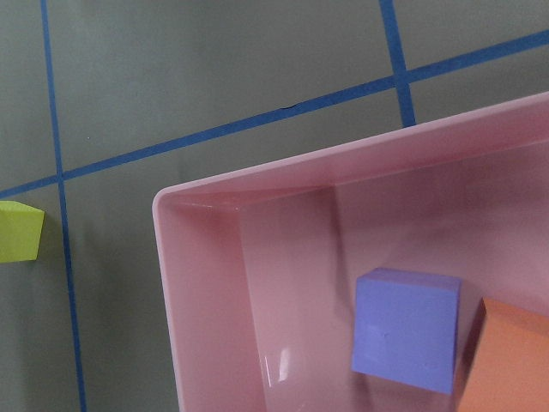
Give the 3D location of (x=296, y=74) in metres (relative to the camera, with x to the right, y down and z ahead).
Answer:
(0.019, -0.115, 0.349)

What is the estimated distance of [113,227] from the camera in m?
0.444

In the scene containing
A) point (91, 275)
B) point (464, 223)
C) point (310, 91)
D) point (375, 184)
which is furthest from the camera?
point (91, 275)

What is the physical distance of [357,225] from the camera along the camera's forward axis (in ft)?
1.049

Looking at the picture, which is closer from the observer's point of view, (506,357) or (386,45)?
(506,357)

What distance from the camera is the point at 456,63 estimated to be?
0.293m

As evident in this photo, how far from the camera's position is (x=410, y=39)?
307mm

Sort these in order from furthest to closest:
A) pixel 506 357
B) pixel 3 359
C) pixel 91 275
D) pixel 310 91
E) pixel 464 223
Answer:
pixel 3 359, pixel 91 275, pixel 310 91, pixel 464 223, pixel 506 357

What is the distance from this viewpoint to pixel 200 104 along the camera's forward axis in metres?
0.394

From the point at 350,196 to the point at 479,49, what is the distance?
0.142 metres

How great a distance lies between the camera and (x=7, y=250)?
1.526 feet

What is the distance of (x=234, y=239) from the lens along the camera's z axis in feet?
1.179

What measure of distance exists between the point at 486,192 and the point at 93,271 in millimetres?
411

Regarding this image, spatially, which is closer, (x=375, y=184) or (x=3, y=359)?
(x=375, y=184)

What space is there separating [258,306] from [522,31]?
296mm

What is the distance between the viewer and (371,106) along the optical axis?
1.050 feet

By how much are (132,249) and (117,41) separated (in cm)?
23.3

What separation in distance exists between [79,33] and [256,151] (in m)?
0.288

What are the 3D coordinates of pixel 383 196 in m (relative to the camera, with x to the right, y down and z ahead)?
(0.085, -0.007, 0.311)

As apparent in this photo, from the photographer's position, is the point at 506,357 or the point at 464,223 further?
the point at 464,223

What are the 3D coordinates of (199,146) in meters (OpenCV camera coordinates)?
(-0.075, -0.058, 0.394)

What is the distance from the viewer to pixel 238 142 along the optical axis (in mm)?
374

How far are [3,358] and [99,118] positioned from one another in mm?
358
